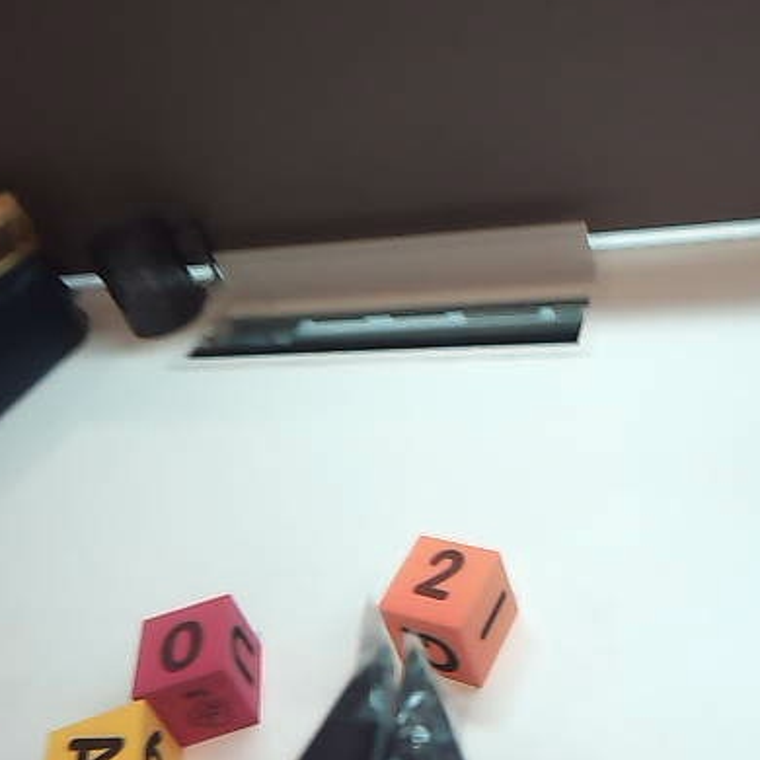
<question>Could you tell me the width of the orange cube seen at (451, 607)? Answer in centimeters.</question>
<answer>I'd estimate 7.2 centimeters.</answer>
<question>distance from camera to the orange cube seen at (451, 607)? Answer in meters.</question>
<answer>Its depth is about 0.454 meters.</answer>
